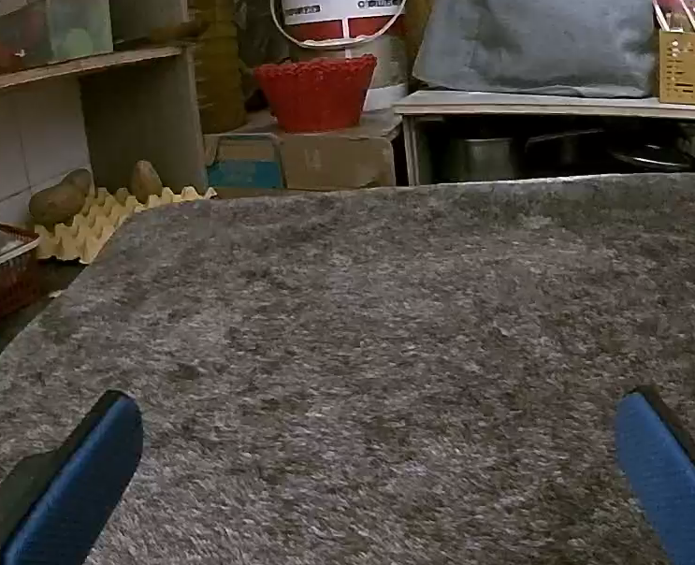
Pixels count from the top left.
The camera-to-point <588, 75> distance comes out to 93.9 cm.
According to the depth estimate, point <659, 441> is 8.9 cm from the camera.
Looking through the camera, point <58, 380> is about 35.3 cm away.
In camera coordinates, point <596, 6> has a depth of 87.6 cm.
